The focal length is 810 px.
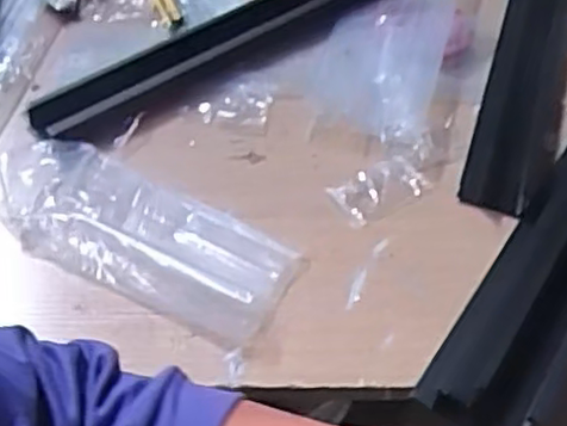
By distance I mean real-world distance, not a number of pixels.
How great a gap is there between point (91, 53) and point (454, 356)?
38.6 centimetres

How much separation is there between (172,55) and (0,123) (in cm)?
14.4

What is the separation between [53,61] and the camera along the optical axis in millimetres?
654

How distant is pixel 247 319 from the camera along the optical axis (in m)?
0.50

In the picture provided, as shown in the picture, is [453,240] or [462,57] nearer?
[453,240]

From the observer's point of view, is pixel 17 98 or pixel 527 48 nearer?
pixel 17 98

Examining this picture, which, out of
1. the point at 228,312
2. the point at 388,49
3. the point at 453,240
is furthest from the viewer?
the point at 388,49

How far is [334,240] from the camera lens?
55.4 centimetres

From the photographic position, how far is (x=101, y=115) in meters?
0.60

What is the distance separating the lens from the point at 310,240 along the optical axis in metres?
0.55

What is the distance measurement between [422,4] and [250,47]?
179mm

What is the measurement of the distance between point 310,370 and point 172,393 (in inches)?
6.40

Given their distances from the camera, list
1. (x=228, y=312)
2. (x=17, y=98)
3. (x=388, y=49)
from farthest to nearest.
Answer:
1. (x=388, y=49)
2. (x=17, y=98)
3. (x=228, y=312)

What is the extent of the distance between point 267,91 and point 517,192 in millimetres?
208

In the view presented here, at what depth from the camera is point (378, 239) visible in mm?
559

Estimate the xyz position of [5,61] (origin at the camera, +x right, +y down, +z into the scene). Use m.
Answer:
(-0.225, -0.122, 0.641)

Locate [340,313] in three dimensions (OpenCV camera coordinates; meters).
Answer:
(0.036, 0.063, 0.515)

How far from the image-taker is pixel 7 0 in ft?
2.24

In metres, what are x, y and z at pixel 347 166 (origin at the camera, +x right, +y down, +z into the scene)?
(0.046, -0.034, 0.597)

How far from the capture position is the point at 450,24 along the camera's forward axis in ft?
2.39

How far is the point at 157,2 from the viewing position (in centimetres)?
71.7

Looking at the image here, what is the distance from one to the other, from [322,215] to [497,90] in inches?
8.38
